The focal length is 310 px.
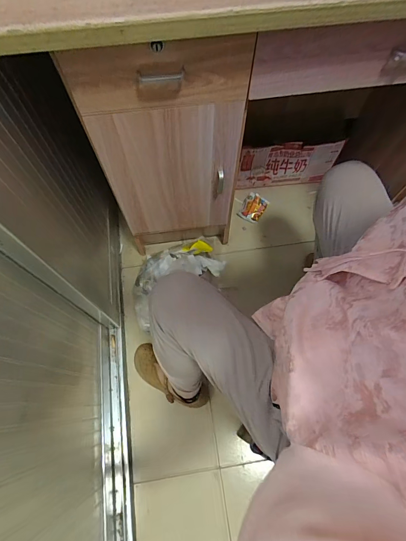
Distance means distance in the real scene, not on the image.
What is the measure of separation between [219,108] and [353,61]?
0.704ft

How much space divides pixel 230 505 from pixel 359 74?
962mm

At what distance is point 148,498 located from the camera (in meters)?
0.784

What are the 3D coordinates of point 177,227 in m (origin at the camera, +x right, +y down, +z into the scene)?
(-0.071, -0.121, 0.886)

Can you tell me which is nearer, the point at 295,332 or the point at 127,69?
the point at 295,332

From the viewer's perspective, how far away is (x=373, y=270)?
0.992 feet

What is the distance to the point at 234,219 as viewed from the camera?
3.580ft

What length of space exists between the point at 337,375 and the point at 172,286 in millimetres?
322

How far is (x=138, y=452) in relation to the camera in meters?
0.830

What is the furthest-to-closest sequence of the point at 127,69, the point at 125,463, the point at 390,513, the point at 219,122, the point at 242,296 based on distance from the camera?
1. the point at 242,296
2. the point at 125,463
3. the point at 219,122
4. the point at 127,69
5. the point at 390,513

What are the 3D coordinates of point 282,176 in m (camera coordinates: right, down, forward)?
(0.278, -0.327, 1.087)

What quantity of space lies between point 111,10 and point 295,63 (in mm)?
268

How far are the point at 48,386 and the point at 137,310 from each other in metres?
0.440

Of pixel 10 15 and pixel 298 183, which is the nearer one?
pixel 10 15

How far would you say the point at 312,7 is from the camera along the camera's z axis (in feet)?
1.216

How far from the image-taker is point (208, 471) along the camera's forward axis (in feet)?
2.638

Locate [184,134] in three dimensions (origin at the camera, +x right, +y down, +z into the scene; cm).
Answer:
(-3.3, -24.9, 57.0)

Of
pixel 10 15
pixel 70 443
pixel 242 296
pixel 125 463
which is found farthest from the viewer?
pixel 70 443

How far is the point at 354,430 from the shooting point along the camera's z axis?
0.670 feet

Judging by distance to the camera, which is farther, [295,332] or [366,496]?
[295,332]

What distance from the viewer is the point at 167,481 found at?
80.5cm

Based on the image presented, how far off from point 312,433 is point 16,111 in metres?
0.588

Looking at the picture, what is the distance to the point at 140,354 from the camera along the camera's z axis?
900 millimetres
